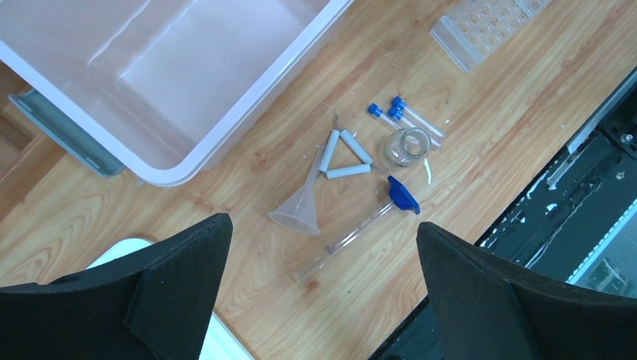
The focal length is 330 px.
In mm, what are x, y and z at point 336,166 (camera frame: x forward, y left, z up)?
(414, -16, 22)

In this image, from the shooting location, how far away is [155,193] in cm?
39.6

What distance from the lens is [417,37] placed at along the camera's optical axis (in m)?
0.43

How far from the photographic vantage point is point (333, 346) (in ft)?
1.32

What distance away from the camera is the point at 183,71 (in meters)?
0.40

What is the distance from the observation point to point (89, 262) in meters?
0.39

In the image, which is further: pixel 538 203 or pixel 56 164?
pixel 538 203

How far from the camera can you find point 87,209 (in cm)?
38.8

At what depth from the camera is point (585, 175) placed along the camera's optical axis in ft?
1.44

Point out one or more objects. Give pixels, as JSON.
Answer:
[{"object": "clear funnel", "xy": [299, 209]}]

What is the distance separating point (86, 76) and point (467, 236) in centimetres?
48.7

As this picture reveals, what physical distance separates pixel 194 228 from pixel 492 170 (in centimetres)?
41.1

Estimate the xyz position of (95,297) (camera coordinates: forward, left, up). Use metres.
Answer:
(0.063, 0.045, -0.022)

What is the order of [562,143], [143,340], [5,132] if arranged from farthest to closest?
[562,143] > [5,132] > [143,340]

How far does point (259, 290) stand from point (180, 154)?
0.19 m

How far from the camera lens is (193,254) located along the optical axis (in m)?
0.11

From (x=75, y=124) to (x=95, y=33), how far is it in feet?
0.45
